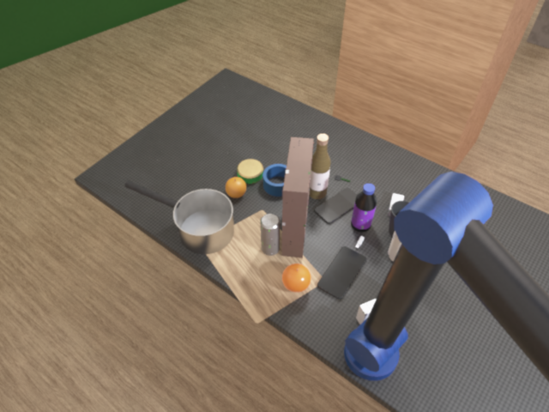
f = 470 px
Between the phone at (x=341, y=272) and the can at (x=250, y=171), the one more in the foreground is the phone.
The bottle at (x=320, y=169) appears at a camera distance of 1.38 metres.
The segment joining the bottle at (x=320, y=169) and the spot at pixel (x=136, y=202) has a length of 0.58 metres.
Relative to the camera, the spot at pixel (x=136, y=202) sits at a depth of 1.48 metres.
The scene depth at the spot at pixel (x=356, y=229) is 1.40 metres.
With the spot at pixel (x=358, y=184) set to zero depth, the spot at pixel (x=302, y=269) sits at -0.28 metres.
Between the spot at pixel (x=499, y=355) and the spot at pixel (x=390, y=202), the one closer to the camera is the spot at pixel (x=499, y=355).
